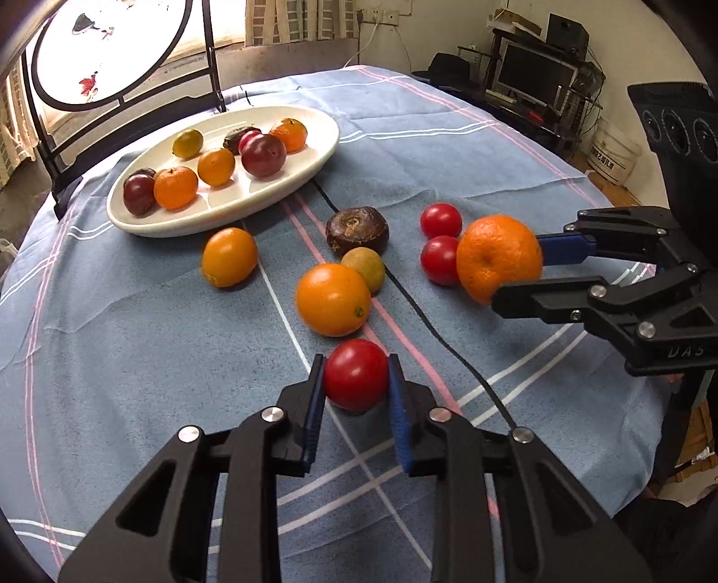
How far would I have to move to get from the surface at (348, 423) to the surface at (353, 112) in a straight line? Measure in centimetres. Roughly 41.4 cm.
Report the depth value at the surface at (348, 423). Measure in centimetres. Roughly 11.9 cm.
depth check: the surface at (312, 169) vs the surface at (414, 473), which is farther The surface at (312, 169).
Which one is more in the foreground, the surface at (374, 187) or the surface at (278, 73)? The surface at (374, 187).
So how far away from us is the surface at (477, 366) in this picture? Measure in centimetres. Roughly 13.7 cm.
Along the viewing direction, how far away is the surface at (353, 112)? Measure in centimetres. Roughly 35.7 cm.
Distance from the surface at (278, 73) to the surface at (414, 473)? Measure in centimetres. Roughly 128.2 cm.
